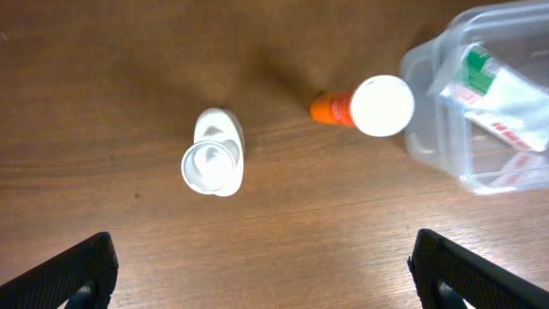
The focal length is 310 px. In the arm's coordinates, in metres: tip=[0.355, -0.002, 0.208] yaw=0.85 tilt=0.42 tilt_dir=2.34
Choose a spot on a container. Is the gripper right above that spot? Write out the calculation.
Container: at (534, 57)
Spot straight below the gripper: (258, 163)
Offset right in the picture ≈ 0.284 m
Offset up in the picture ≈ 0.113 m
Picture right, in the arm's axes = (cos(yaw), sin(yaw)) = (cos(0.85), sin(0.85)) = (0.660, 0.751)
Picture up, in the arm's axes = (-sin(yaw), cos(yaw)) = (-0.751, 0.660)
Move = offset right * picture right + offset up * picture up = 0.284 * (0.660, 0.751) + 0.113 * (-0.751, 0.660) = (0.103, 0.288) m
Target = tip + move = (0.355, -0.002) + (0.103, 0.288) = (0.458, 0.286) m
Distance to move = sqrt(0.103^2 + 0.288^2) = 0.306 m
Lined up (within 0.02 m)? 0.306 >= 0.02, so no
